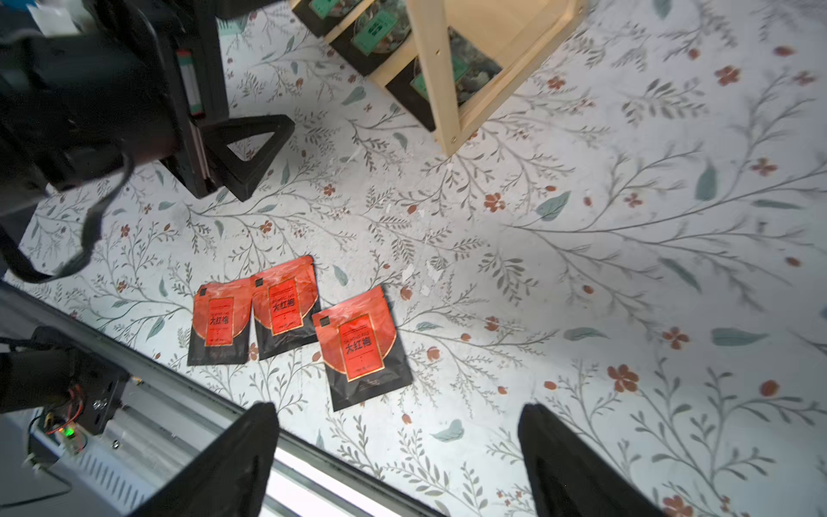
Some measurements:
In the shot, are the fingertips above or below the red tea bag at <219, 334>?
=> In the shot, the fingertips are below the red tea bag at <219, 334>.
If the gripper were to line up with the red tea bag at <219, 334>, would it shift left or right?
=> Left, as far as I can tell.
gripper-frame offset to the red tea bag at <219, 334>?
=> Move 20.6 cm to the left, 13.5 cm down and 19.0 cm forward.
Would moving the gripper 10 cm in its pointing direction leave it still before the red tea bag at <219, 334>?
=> Yes
